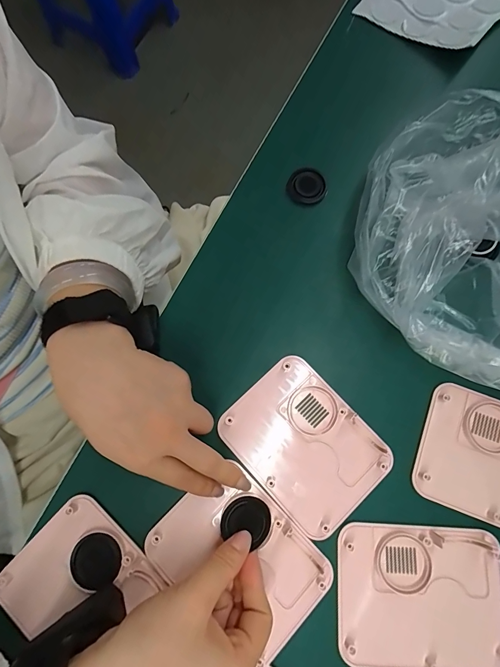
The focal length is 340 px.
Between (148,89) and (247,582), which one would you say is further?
(148,89)

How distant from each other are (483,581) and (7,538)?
471 mm

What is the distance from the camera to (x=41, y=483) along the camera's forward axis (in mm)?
408

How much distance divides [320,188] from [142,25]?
1.612m

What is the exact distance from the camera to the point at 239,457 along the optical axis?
28.5cm

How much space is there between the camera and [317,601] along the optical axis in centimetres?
25.9

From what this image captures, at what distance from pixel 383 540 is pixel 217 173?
165.7cm

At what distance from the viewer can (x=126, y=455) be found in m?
0.223

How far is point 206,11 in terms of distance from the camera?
4.033 feet

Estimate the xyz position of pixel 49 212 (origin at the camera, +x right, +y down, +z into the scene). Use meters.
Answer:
(-0.145, -0.087, 0.248)

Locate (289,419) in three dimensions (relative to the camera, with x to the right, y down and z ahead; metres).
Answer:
(0.034, 0.073, 0.293)

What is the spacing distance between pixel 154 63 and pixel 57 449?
5.483 feet

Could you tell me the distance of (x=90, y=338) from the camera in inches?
8.80

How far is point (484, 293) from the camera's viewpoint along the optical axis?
28.5cm

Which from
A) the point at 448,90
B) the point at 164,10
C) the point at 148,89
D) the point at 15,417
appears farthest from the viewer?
the point at 148,89

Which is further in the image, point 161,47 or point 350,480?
point 161,47

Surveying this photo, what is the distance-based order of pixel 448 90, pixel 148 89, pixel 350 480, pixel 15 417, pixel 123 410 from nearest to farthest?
1. pixel 123 410
2. pixel 350 480
3. pixel 15 417
4. pixel 448 90
5. pixel 148 89

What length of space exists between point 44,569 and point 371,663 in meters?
0.255

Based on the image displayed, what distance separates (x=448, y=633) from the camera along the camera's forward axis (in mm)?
257

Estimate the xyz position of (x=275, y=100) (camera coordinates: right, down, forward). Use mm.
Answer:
(95, -876, 1287)

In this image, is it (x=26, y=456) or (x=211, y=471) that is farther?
(x=26, y=456)

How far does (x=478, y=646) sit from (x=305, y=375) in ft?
0.768

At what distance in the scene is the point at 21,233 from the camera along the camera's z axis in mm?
239
